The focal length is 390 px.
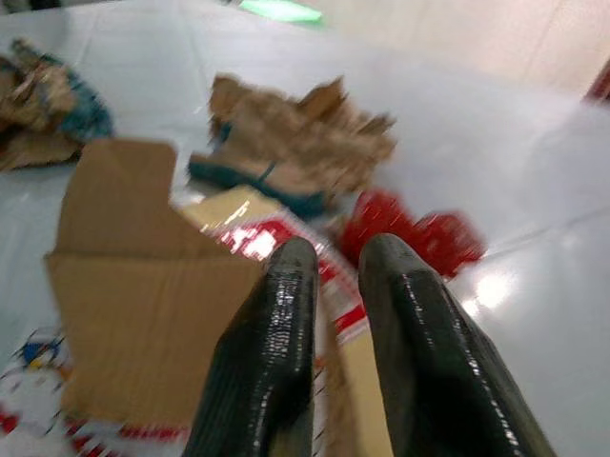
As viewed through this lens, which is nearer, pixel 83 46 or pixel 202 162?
pixel 202 162

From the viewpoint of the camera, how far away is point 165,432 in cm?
12.5

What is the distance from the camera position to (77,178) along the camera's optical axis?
0.526ft

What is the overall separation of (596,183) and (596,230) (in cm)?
8.5

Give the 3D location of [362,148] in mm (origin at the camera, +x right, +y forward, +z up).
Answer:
(38, 251, 51)

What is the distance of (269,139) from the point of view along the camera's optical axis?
258 millimetres

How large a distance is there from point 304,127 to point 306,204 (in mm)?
68

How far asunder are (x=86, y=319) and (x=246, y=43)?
16.92 inches

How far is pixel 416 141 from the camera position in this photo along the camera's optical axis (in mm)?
338

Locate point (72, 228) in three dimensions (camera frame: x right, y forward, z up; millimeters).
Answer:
(-92, 155, -1)

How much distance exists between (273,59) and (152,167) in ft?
1.079

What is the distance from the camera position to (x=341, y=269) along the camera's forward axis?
178mm

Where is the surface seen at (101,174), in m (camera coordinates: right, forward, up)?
(-0.085, 0.162, 0.022)

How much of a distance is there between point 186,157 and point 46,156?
0.080 m

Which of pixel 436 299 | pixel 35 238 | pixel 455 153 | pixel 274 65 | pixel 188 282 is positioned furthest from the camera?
pixel 274 65

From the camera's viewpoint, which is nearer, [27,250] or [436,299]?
[436,299]

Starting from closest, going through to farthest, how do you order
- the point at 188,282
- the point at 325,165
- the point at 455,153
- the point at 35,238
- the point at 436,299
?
the point at 436,299 < the point at 188,282 < the point at 35,238 < the point at 325,165 < the point at 455,153

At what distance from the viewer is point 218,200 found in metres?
0.208

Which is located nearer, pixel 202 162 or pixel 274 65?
pixel 202 162

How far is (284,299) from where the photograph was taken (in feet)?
0.225

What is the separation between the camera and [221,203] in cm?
20.7

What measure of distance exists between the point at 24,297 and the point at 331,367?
131mm

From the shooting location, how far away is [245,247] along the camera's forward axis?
0.604ft
